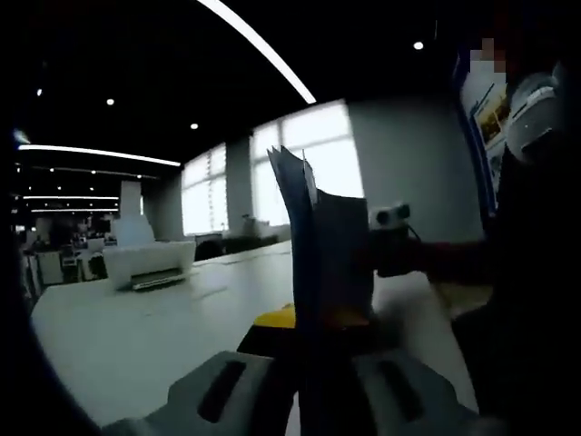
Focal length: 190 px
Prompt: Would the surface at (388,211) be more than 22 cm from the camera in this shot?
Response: Yes.

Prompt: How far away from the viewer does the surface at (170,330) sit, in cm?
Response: 24.9 cm.

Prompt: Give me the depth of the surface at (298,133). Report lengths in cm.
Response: 273.8 cm.

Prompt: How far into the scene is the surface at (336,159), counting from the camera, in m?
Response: 2.500 m.

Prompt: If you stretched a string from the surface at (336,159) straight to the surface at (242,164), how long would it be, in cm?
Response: 163.0 cm.

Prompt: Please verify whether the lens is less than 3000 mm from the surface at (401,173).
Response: Yes.

